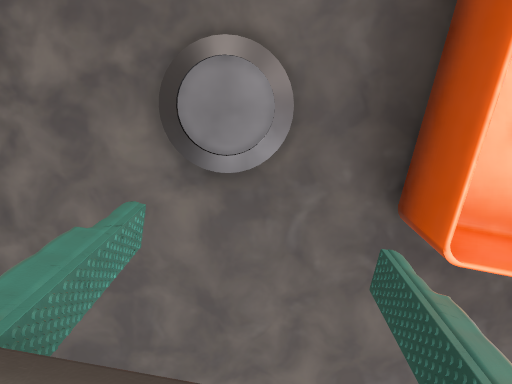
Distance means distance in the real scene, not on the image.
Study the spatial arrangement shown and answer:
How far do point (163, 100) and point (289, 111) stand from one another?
0.305ft

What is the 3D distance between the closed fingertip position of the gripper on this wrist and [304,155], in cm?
12.6

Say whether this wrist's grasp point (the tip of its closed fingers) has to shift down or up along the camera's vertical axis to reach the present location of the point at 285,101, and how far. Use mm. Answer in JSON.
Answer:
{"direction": "up", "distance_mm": 95}

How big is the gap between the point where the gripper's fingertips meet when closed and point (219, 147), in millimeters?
118

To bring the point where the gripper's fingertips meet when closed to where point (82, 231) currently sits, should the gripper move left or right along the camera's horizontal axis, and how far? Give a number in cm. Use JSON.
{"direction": "left", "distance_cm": 6.9}

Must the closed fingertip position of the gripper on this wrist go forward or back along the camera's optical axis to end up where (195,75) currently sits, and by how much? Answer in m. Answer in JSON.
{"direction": "forward", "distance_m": 0.084}

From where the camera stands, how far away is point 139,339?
35.4 cm

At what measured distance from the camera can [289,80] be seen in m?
0.289

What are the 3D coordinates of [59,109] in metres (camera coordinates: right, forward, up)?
(-0.152, 0.309, 0.064)

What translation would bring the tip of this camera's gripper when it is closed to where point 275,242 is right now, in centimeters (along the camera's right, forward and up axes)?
(1.4, 12.4, -1.3)

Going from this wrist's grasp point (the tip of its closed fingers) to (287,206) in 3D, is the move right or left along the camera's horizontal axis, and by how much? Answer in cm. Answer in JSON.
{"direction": "right", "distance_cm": 2.3}

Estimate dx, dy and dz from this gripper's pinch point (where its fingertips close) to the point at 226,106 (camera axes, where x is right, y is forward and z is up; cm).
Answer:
(-2.4, 8.8, 9.2)

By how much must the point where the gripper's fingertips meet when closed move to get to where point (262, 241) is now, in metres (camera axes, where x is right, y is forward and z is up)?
(0.003, 0.124, -0.012)

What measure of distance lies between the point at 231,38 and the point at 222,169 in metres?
0.094

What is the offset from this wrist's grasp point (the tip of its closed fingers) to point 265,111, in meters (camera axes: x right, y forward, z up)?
(0.005, 0.089, 0.088)

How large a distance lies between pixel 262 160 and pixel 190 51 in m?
0.094

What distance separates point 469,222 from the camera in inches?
12.52

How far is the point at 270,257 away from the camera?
33.3 cm

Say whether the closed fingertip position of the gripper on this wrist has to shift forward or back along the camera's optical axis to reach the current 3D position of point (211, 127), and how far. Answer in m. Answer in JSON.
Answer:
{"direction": "forward", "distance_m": 0.092}

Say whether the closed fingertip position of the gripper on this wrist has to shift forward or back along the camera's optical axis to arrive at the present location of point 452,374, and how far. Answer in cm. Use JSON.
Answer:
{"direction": "back", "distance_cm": 8.5}
